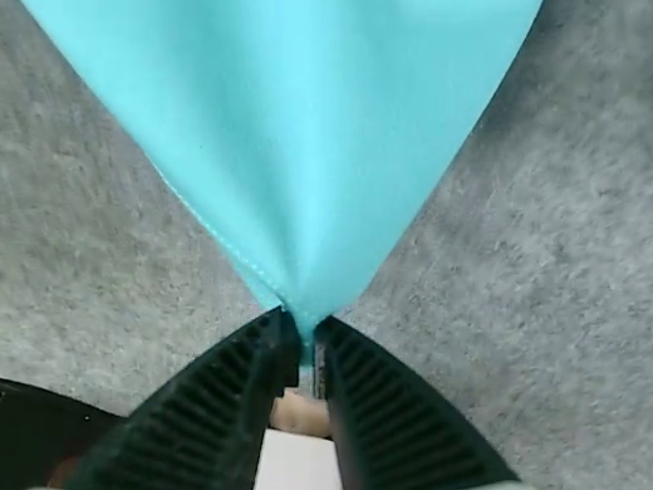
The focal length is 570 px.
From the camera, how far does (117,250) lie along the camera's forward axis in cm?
22.7

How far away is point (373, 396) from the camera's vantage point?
10.2 cm

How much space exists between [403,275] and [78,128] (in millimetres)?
129

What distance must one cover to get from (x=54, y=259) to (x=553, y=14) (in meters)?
0.201

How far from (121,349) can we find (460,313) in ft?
0.484

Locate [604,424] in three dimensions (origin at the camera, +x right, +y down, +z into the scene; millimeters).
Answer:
(123, 79, 250)

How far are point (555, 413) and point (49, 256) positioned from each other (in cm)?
22.4

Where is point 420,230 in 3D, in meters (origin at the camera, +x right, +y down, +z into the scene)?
(0.035, -0.005, 0.210)

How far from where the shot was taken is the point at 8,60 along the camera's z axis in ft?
0.631

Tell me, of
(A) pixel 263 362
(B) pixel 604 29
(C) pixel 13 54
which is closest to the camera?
(A) pixel 263 362

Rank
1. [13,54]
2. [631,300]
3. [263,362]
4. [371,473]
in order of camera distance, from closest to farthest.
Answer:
[371,473] → [263,362] → [13,54] → [631,300]

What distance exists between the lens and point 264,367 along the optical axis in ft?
0.367

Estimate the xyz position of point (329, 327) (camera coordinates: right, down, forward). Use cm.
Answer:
(0.1, 1.8, 12.6)

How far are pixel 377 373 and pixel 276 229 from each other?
4.0 centimetres

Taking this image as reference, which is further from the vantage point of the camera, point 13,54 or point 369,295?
point 369,295

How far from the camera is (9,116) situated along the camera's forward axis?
20.2cm

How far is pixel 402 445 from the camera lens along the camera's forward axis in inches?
3.58

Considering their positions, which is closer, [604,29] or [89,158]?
[604,29]

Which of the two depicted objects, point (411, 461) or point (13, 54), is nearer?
point (411, 461)

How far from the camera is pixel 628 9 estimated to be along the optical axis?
0.166 meters

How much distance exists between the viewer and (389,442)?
3.61 inches

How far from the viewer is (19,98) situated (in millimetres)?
199

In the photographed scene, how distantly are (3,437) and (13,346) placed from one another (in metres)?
0.039
